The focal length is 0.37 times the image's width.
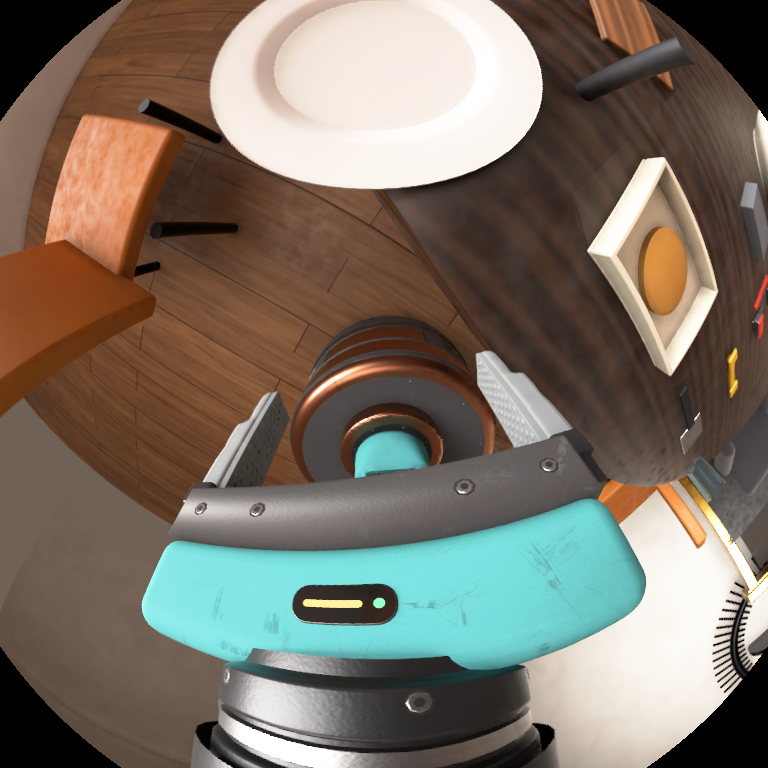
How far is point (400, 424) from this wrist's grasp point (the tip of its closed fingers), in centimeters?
49.1

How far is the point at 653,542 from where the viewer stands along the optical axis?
1445mm

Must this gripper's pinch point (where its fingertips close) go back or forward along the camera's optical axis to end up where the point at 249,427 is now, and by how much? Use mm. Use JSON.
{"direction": "back", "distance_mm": 31}

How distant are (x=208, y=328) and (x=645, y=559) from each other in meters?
3.731

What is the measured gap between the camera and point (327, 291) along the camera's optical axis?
955 millimetres

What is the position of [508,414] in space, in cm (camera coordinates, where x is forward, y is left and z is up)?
(10.5, -5.0, -1.2)

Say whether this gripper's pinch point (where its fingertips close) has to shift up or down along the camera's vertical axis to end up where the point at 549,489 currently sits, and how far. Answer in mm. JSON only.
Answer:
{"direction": "down", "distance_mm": 20}

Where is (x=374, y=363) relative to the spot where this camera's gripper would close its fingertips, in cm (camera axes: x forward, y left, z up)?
(47.4, 1.8, 4.8)

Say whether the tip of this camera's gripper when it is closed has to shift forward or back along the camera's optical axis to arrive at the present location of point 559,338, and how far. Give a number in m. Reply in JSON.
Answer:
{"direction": "forward", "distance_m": 0.073}

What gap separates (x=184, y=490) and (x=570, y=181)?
225.4cm

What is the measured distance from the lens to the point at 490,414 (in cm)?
70.0

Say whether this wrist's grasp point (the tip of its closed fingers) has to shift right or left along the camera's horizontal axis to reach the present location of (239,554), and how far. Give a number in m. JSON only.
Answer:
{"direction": "left", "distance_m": 0.028}

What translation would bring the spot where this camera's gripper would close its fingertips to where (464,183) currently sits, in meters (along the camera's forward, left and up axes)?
(0.013, -0.064, 0.151)

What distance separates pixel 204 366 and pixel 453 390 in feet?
3.490

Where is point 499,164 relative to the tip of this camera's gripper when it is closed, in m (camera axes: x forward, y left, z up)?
(0.003, -0.092, 0.171)

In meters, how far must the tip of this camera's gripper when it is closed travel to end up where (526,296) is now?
0.156

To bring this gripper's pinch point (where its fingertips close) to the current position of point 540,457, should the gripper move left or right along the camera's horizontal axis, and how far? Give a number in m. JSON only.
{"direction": "right", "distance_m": 0.041}

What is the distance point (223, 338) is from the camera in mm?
1022

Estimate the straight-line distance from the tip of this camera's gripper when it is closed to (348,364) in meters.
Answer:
0.502

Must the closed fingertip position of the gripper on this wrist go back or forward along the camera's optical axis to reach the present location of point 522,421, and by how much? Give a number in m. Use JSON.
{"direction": "back", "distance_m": 0.062}
